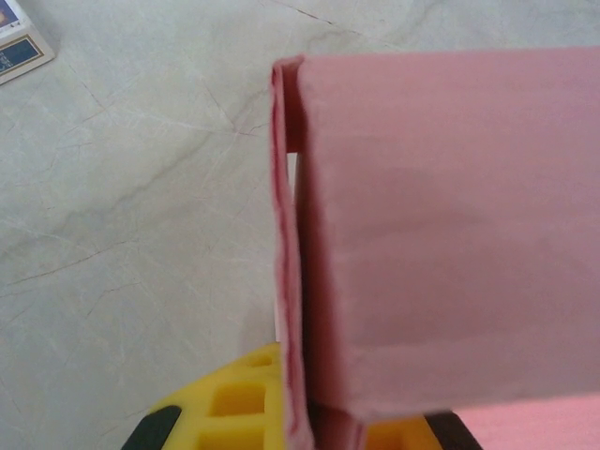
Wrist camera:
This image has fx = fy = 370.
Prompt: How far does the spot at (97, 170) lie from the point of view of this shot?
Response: around 0.141 m

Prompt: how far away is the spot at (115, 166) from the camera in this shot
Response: around 0.142 m

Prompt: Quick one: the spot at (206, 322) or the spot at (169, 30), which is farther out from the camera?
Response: the spot at (169, 30)

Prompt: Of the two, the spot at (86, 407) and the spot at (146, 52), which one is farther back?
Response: the spot at (146, 52)

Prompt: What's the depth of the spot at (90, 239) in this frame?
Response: around 0.133 m

